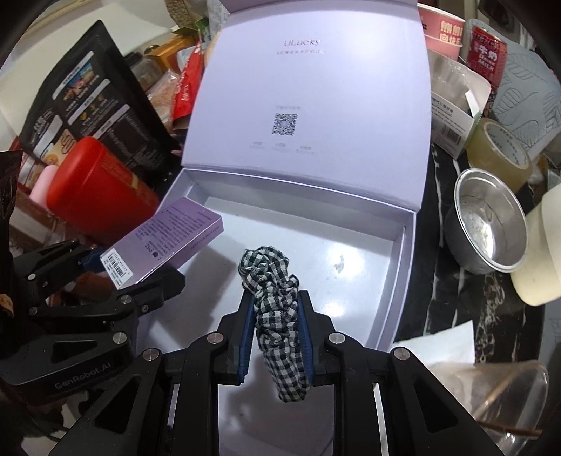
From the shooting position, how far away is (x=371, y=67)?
114 mm

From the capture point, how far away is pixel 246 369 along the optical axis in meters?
0.070

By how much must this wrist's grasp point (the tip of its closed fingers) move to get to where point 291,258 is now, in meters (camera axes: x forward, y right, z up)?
(0.063, 0.012, 0.019)

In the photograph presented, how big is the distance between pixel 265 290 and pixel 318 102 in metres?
0.138

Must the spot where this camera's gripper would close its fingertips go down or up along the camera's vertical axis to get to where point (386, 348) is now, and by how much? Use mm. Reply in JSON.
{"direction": "down", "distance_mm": 28}

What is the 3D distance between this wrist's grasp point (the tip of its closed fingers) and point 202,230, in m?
0.068

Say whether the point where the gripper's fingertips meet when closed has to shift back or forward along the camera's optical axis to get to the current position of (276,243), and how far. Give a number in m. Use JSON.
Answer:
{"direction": "forward", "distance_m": 0.072}

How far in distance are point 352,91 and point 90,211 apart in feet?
0.883

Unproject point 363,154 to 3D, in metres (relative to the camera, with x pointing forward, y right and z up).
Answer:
(0.133, 0.060, 0.058)

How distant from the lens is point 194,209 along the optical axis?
156 millimetres

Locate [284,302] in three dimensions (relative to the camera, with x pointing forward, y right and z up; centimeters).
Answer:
(11.0, 0.4, -3.3)

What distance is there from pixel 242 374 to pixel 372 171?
0.139 metres

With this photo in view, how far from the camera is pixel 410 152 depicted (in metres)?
0.119

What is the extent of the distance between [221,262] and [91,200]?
6.22 inches

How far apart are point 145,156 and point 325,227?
0.255m

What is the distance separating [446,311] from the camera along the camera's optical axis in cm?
13.9

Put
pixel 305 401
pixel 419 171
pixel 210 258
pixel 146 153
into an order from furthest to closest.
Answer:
pixel 146 153, pixel 210 258, pixel 305 401, pixel 419 171

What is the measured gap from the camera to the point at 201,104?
0.181 metres

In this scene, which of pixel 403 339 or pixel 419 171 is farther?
pixel 403 339

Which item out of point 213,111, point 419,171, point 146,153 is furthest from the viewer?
point 146,153

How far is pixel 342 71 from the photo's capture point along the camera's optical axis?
0.124 m

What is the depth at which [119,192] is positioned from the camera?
189mm

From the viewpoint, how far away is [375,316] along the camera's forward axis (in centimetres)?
15.3

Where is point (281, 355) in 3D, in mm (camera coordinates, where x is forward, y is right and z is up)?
(105, 3, -62)

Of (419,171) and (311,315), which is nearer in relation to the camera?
(311,315)

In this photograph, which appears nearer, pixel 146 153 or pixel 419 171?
pixel 419 171

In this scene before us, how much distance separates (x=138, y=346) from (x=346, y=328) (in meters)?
0.222
